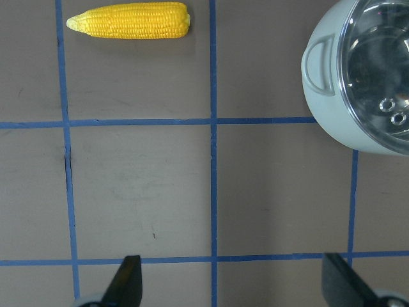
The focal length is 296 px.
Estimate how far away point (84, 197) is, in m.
0.493
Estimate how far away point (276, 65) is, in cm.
47.6
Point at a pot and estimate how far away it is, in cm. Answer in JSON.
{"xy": [332, 108], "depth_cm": 38.6}
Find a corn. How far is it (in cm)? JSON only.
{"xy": [131, 21], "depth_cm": 42.3}
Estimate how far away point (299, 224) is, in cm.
50.8
